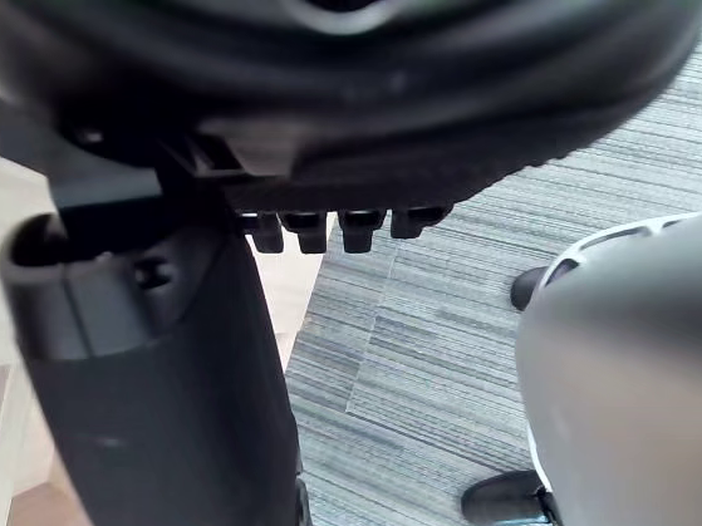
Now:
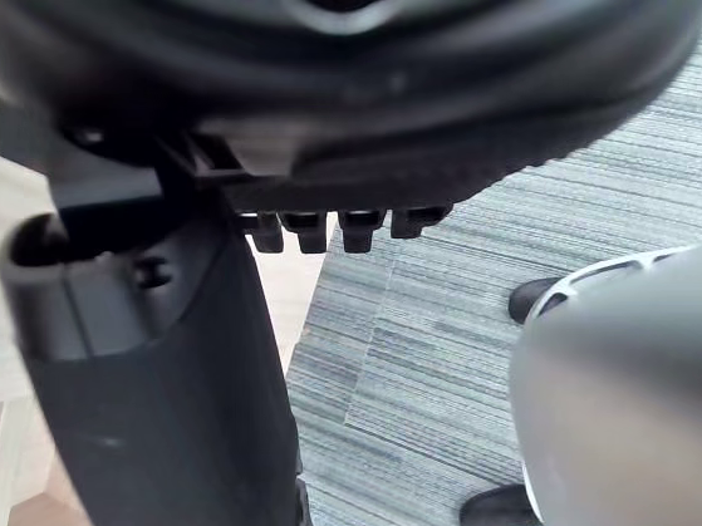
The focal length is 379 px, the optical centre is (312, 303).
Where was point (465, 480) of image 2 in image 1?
[467, 467]
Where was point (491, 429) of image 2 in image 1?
[493, 417]
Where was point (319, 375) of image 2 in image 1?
[321, 364]
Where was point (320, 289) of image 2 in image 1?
[322, 278]
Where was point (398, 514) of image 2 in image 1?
[400, 501]
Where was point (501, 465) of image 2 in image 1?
[503, 452]
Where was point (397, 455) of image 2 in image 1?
[398, 443]
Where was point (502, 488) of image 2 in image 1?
[504, 476]
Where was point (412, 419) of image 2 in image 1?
[414, 408]
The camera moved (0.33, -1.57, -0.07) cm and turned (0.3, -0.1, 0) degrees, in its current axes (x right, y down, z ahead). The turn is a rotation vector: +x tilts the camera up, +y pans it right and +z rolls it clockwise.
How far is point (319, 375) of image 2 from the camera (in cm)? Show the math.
Match in image 1: (321, 364)
Lens distortion: small
With the camera's turn undone = (321, 364) rotated by (-0.3, 0.1, 0) degrees = (322, 366)
Shift in y = 366 - 375 = -9 px, too small to triangulate
Depth by eye ~ 62.7 cm
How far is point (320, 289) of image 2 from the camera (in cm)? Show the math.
Match in image 1: (322, 278)
Lens distortion: small
With the camera's turn undone = (322, 278) rotated by (-0.3, 0.1, 0) degrees = (323, 280)
Shift in y = 280 - 289 = -9 px, too small to triangulate
Depth by eye ~ 62.8 cm
